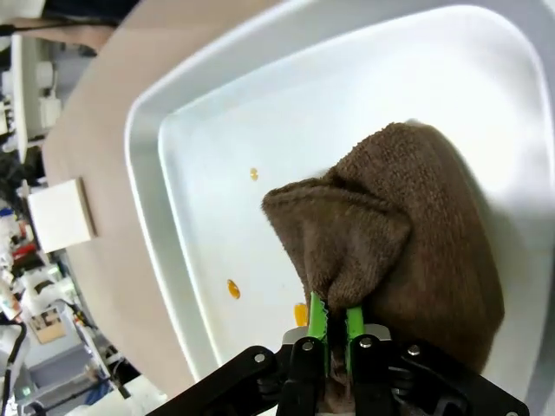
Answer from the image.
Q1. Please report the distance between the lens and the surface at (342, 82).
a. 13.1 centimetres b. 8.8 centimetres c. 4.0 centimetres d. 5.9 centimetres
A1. a. 13.1 centimetres

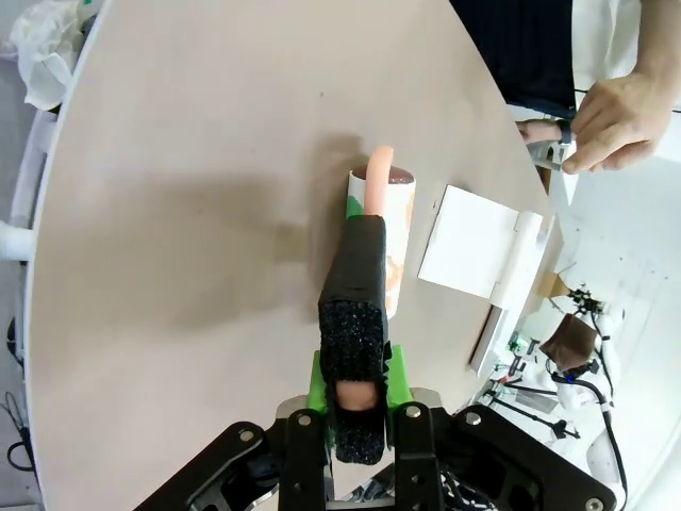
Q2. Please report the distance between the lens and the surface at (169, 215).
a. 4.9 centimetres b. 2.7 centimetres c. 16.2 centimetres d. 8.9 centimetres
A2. c. 16.2 centimetres

